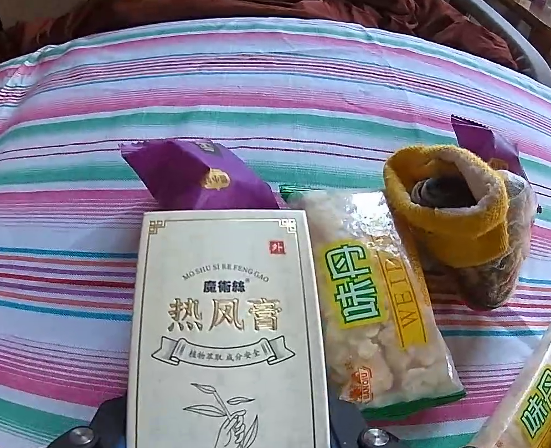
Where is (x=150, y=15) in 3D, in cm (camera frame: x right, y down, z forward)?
(-11.6, -22.0, 28.7)

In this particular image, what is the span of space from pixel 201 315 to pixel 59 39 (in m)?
0.388

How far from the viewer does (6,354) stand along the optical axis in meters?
0.113

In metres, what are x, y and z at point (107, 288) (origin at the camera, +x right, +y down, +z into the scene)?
(-0.074, 0.027, 0.136)

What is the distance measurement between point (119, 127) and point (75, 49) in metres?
0.163

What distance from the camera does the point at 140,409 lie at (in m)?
0.069

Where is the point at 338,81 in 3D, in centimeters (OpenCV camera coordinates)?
(4.7, -10.3, 23.0)

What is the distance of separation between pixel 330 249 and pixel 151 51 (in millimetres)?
230

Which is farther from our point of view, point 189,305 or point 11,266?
point 11,266

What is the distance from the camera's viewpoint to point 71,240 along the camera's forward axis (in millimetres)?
148

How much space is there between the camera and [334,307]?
0.389ft

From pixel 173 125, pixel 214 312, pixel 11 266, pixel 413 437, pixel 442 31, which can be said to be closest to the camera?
pixel 214 312

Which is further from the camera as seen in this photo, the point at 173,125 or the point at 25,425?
the point at 173,125

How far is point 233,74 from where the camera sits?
227 mm

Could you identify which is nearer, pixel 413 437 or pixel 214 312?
pixel 214 312

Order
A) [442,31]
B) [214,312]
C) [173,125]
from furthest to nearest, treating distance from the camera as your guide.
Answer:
[442,31] > [173,125] > [214,312]

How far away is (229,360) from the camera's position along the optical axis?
0.256ft

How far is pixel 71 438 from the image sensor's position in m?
0.059

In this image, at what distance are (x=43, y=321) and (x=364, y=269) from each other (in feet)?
0.463

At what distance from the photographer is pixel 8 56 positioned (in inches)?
13.36

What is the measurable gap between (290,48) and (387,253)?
19.8 cm

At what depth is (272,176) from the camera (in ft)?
0.580

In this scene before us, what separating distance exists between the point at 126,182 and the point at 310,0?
314mm
